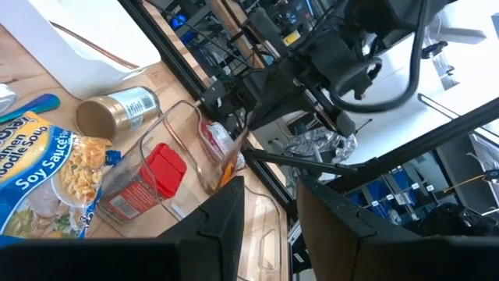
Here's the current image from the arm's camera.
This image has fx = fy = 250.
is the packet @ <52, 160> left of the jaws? yes
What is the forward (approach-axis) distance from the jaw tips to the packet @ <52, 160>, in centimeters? 10.5 centimetres
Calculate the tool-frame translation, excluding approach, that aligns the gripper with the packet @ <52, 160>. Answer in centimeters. left by 18.6 centimetres, down by 3.5 centimetres
